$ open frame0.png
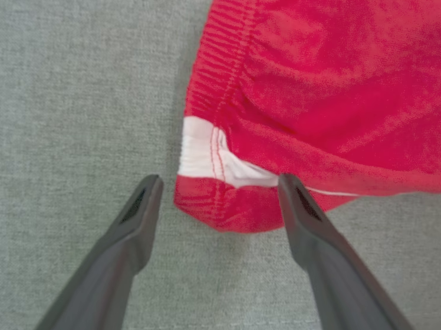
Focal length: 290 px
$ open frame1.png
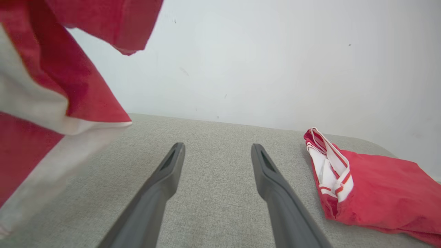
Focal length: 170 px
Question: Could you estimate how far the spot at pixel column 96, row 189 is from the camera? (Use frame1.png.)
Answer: The spot at pixel column 96, row 189 sits 0.21 m from the camera.

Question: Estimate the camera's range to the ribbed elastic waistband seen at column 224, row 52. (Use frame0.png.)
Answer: The camera sees the ribbed elastic waistband seen at column 224, row 52 at a depth of 0.10 m.

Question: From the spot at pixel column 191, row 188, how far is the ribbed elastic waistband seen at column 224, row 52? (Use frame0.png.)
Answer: The distance of the spot at pixel column 191, row 188 from the ribbed elastic waistband seen at column 224, row 52 is about 0.05 m.

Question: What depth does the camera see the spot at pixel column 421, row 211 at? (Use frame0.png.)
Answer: The scene depth at the spot at pixel column 421, row 211 is 0.15 m.

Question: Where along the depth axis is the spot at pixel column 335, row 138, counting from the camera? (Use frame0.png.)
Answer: The z-distance from the camera to the spot at pixel column 335, row 138 is 0.11 m.

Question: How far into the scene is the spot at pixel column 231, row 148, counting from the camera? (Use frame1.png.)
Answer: The spot at pixel column 231, row 148 sits 0.30 m from the camera.

